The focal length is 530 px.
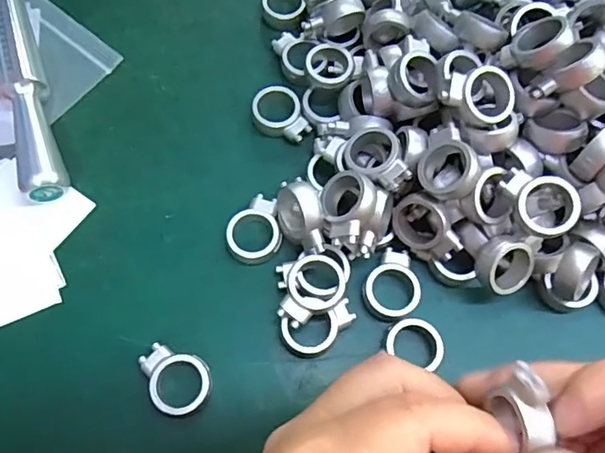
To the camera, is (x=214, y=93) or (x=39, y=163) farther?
(x=214, y=93)

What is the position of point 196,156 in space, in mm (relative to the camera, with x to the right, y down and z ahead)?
(-56, -37, 279)

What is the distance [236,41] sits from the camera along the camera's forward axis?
0.995 feet

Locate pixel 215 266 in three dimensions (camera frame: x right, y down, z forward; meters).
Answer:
(-0.042, 0.019, 0.257)

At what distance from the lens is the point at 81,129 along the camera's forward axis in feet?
0.924

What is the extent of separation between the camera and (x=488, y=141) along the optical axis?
24.2 cm

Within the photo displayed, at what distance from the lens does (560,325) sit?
0.254 m

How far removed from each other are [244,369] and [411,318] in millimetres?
81

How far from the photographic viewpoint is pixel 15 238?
0.254m

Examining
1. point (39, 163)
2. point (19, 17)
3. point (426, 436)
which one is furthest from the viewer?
point (19, 17)

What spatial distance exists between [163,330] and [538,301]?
7.07 inches

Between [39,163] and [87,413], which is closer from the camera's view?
[87,413]

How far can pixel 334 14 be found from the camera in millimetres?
281

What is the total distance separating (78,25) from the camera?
0.302m

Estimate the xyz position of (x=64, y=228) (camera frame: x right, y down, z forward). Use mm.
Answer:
(-116, 1, 260)

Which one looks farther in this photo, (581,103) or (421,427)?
(581,103)

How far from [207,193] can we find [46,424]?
0.127 meters

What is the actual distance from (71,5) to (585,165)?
287 mm

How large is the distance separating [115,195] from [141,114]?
49 mm

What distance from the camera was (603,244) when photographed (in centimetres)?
24.5

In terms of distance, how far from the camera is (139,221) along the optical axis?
0.867ft

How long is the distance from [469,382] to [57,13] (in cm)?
29.1

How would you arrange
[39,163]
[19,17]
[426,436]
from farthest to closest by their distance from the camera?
1. [19,17]
2. [39,163]
3. [426,436]
